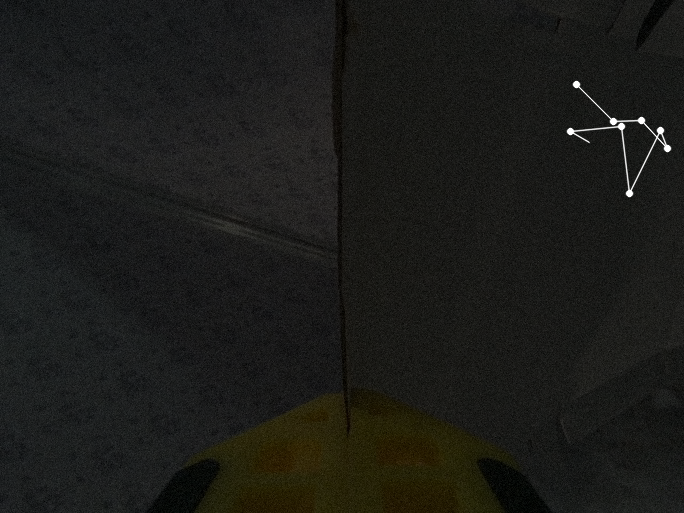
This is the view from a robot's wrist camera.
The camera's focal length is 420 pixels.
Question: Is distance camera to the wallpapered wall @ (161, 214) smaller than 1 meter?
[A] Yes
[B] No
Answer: A

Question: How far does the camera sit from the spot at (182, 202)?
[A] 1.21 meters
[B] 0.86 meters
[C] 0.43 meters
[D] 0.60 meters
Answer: B

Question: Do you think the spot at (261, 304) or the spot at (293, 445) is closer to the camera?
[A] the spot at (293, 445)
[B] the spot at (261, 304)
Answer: A

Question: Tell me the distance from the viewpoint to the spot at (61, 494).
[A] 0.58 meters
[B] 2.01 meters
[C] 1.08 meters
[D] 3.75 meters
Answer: A

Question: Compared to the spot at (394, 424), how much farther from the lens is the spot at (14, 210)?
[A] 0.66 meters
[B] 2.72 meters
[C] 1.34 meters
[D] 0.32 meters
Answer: A

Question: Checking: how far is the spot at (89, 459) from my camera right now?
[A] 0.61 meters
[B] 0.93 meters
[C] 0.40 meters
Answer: A

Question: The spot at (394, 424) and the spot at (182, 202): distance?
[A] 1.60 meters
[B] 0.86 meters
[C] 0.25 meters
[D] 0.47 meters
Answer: B

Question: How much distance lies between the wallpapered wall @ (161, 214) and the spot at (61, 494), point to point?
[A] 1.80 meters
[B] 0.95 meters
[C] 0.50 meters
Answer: C

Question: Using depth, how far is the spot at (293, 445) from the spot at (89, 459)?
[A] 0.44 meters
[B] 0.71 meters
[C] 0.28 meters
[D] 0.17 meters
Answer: B

